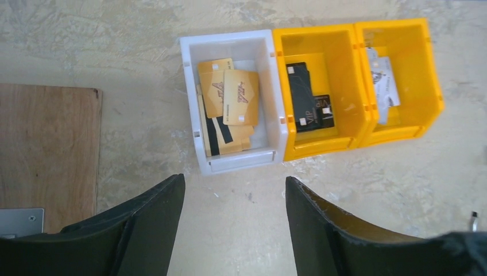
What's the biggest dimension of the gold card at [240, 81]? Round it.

Roughly 8 cm.

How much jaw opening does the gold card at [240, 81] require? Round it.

Roughly 5 cm.

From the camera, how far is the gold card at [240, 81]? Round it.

Roughly 38 cm.

